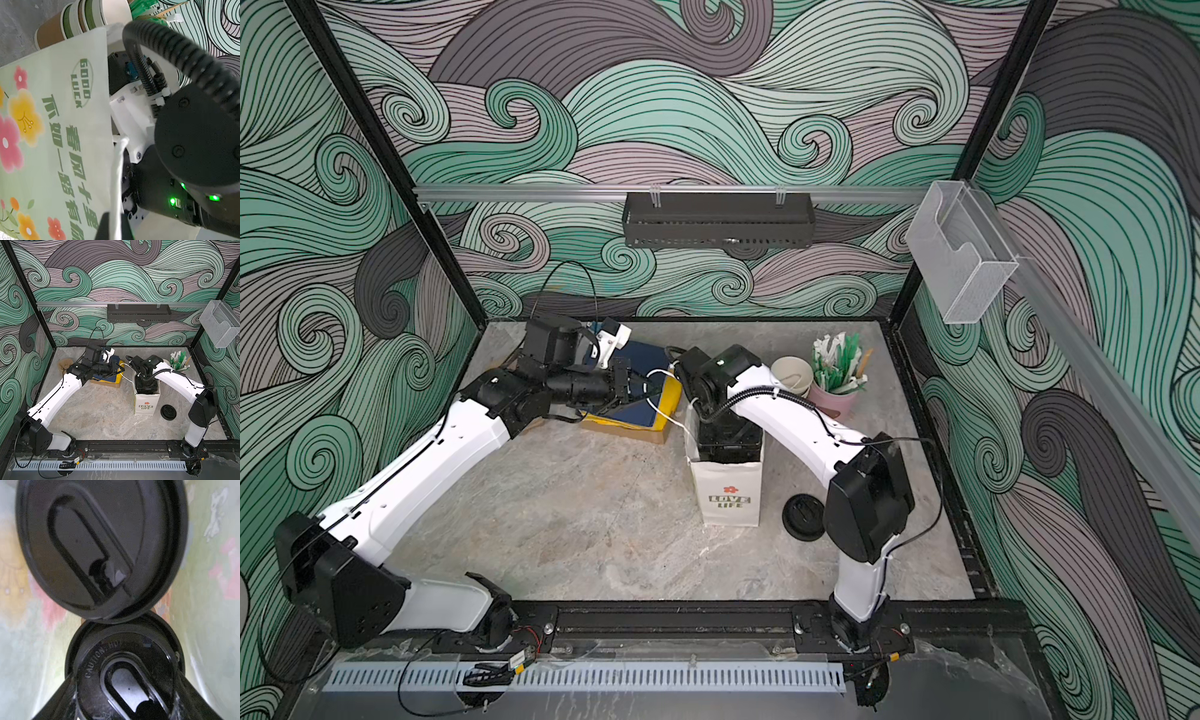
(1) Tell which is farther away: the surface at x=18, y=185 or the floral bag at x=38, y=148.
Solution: surface at x=18, y=185
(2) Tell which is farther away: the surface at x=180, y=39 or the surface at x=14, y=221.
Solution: surface at x=14, y=221
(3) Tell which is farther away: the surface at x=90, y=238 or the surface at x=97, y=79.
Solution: surface at x=90, y=238
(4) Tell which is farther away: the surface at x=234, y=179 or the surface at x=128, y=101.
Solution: surface at x=128, y=101
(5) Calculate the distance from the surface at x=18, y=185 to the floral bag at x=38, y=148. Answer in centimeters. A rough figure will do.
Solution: 7
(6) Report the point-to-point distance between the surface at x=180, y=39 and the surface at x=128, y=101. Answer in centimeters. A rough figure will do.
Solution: 13
